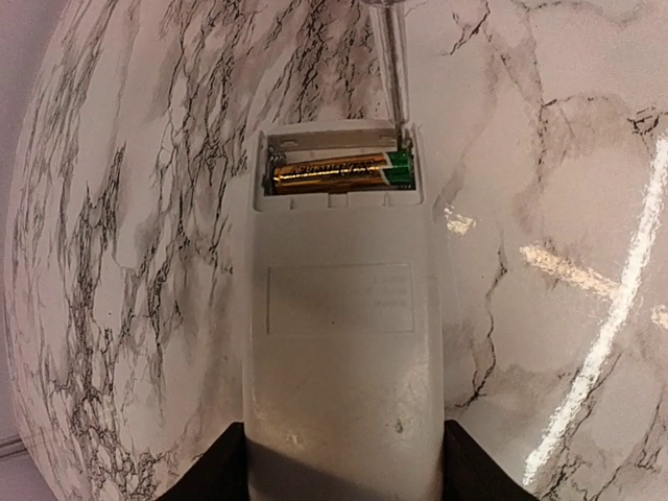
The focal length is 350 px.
Measured from the camera, the closer of the point at (x=285, y=37) and the point at (x=387, y=270) is the point at (x=387, y=270).
Of the point at (x=480, y=363) and the remote control at (x=344, y=344), the lower depth value goes to the remote control at (x=344, y=344).
The range from the camera to the point at (x=550, y=258) is 0.099 m.
The point at (x=523, y=16) lies at a distance from the remote control at (x=344, y=344) of about 0.129 m.
